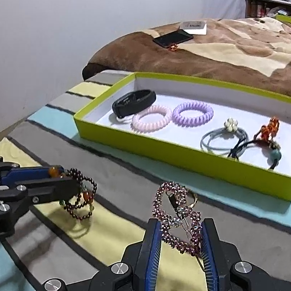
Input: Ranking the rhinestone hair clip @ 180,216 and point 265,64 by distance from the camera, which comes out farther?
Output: Point 265,64
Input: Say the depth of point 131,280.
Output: About 2.9 inches
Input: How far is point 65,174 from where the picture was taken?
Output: About 6.9 inches
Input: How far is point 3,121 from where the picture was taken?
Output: About 52.6 inches
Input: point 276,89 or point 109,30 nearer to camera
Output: Point 276,89
